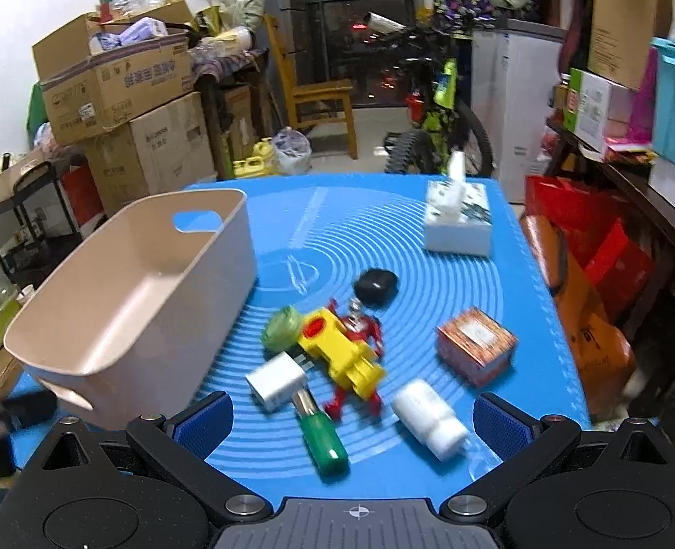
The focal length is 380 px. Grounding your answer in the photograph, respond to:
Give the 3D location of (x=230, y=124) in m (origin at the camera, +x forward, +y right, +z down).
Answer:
(1.539, -0.477, -0.670)

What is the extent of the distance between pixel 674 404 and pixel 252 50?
2.125 meters

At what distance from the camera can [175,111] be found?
1106mm

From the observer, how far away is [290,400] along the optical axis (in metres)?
0.332

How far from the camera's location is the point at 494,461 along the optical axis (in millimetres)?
259

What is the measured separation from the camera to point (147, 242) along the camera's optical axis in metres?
0.500

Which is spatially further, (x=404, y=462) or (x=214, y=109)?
(x=214, y=109)

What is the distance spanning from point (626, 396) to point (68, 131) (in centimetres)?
170.4

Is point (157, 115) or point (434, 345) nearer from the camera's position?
point (434, 345)

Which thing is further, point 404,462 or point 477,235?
point 477,235

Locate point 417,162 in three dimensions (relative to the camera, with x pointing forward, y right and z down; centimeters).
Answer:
(86.5, 18.9, -27.1)

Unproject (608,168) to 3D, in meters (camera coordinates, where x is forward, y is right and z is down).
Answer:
(0.761, 0.689, -0.292)

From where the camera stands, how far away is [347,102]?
6.303ft

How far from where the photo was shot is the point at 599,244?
96.5 cm

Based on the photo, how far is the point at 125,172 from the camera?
3.333 ft

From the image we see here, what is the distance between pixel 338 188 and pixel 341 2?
2797 millimetres

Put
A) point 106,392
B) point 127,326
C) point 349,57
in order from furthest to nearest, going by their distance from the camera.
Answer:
point 349,57
point 127,326
point 106,392

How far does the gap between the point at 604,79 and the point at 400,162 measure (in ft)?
2.143

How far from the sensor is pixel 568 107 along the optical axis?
3.138 ft

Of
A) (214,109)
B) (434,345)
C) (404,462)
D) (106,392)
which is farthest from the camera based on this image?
(214,109)

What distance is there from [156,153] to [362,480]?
1130mm

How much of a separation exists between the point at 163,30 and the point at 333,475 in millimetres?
1369

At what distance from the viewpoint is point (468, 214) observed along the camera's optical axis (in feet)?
1.542
